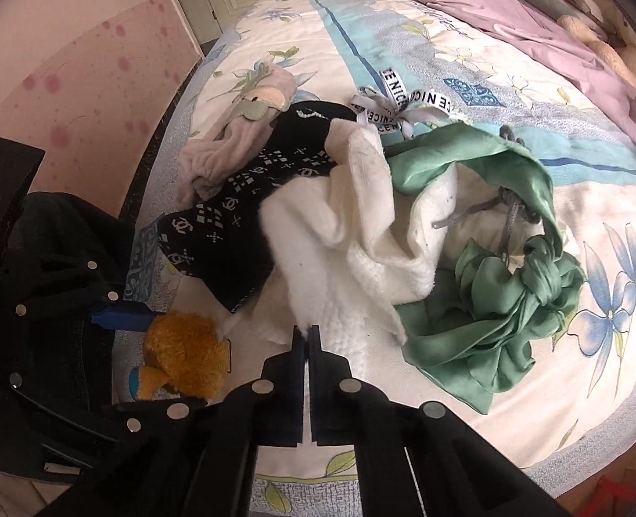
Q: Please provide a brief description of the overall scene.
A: Several fabric items, including white, green and black patterned pieces, lie in a loose pile on a bed with floral bedding. A fuzzy orange object rests near the lower left, and the black jaws of a gripper extend into view from the bottom. A pink wall is visible at the upper left.
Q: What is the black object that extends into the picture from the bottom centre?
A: A gripper
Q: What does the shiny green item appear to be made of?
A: Satin-like fabric
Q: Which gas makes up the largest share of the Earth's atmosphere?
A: Nitrogen
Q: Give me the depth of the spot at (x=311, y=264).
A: Approx. 10.6 cm
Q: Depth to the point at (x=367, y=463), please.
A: Approx. 4.7 cm
